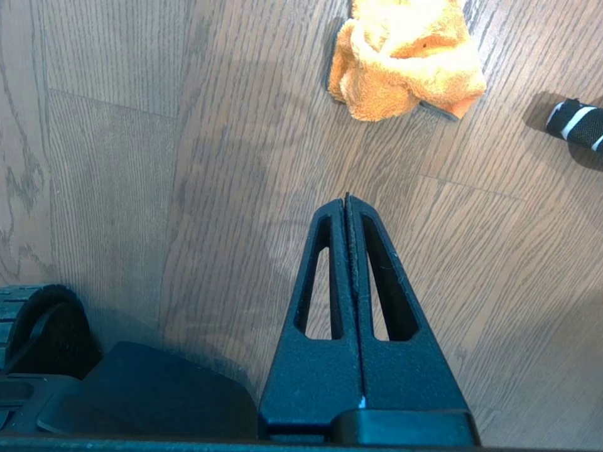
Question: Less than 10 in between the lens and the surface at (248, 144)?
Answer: No.

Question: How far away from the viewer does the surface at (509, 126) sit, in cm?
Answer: 39.3 cm.

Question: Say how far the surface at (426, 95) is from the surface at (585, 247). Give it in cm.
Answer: 28.6 cm.

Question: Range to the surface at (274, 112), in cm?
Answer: 40.4 cm.

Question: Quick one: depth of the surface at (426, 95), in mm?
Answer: 319 mm.

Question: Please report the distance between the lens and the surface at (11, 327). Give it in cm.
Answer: 40.8 cm.

